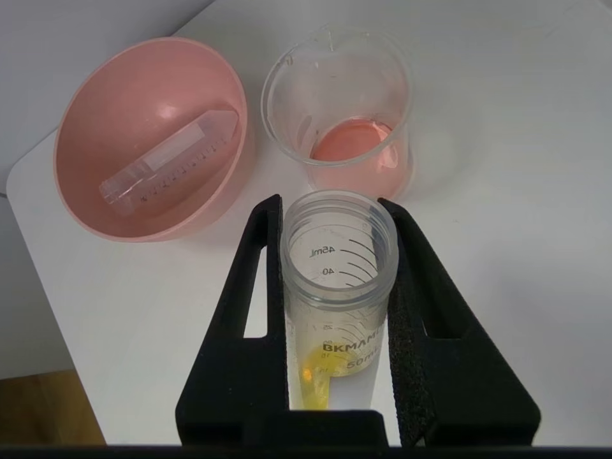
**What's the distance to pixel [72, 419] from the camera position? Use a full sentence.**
The depth of pixel [72, 419] is 1219 mm.

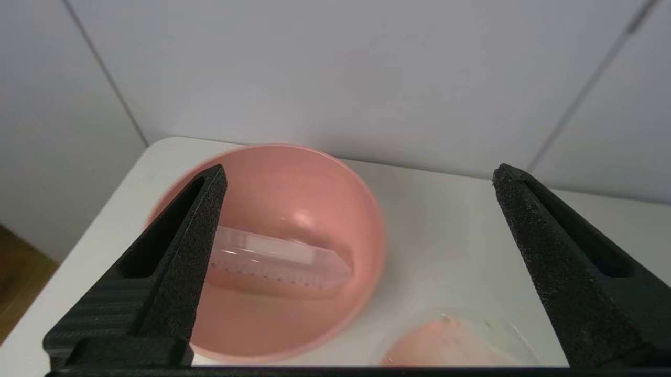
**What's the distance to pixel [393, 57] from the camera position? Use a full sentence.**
The depth of pixel [393, 57] is 259 mm.

